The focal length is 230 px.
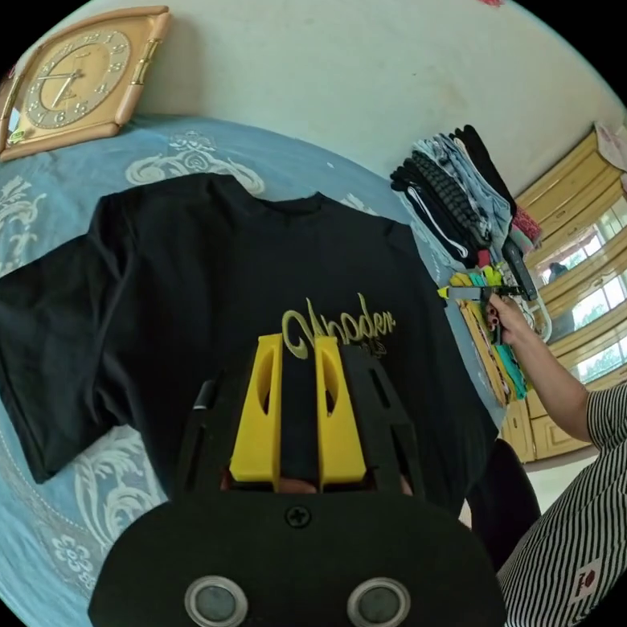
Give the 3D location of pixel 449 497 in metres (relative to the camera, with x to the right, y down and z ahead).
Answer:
(0.281, 0.348, 0.303)

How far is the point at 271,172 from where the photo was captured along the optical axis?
50.7 cm

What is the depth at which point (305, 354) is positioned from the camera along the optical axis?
0.972 feet

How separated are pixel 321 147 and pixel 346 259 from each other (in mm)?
653

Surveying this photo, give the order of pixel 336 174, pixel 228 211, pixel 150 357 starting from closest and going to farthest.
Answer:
pixel 150 357 < pixel 228 211 < pixel 336 174

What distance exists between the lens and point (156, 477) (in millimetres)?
144

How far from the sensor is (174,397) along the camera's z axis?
0.596 ft

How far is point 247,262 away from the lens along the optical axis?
1.052 feet

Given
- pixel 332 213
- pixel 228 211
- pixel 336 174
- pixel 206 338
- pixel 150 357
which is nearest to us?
pixel 150 357

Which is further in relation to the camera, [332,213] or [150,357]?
[332,213]

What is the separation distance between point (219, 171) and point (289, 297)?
347 mm

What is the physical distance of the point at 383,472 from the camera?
0.184ft

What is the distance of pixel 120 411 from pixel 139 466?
0.058 metres

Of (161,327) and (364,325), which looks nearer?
(161,327)

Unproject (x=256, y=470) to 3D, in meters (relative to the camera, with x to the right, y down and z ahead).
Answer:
(-0.017, 0.046, 0.055)

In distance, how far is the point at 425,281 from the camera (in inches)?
23.53

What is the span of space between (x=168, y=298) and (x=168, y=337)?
0.049 meters

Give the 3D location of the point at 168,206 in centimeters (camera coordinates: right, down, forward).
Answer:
(-20.5, -16.3, 27.1)

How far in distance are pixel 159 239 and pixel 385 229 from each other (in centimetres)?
56.5

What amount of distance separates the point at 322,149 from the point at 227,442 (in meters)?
0.997

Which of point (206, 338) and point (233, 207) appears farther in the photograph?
point (233, 207)

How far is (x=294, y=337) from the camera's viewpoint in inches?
11.84

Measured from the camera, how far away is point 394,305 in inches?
18.27
